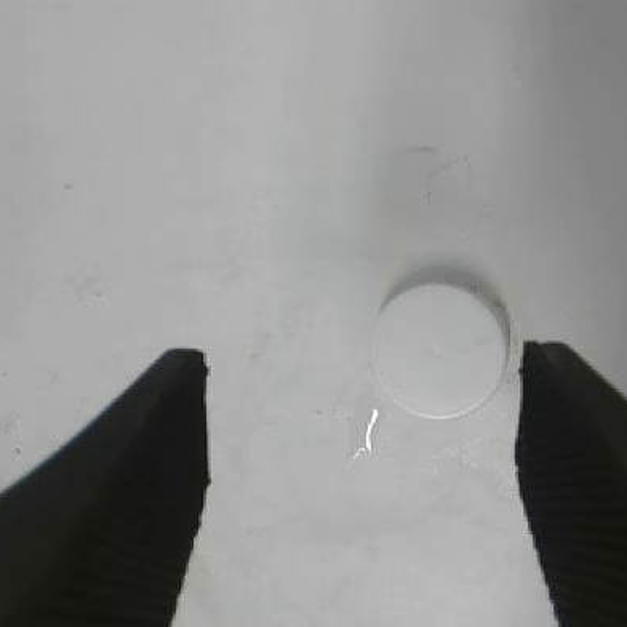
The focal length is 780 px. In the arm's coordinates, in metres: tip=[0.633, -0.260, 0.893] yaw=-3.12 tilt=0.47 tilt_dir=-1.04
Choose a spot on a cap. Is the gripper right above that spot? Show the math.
Cap: at (443, 349)
Where the gripper would land: (446, 321)
Gap right in the image ≈ 0.000 m
Gap up in the image ≈ -0.008 m
Image right, in the arm's axes = (cos(yaw), sin(yaw)) = (cos(-3.12), sin(-3.12)) = (-1.000, -0.022)
Image up, in the arm's axes = (-sin(yaw), cos(yaw)) = (0.022, -1.000)
Move = gap right × image right + gap up × image up = 0.000 × (-1.000, -0.022) + (-0.008) × (0.022, -1.000) = (0.000, 0.008) m
Goal = tip + move = (0.633, -0.260) + (0.000, 0.008) = (0.633, -0.252) m
Length of the move = √(0.000² + 0.008²) = 0.008 m
Lined up (within 0.02 m)? 0.008 < 0.02, so yes
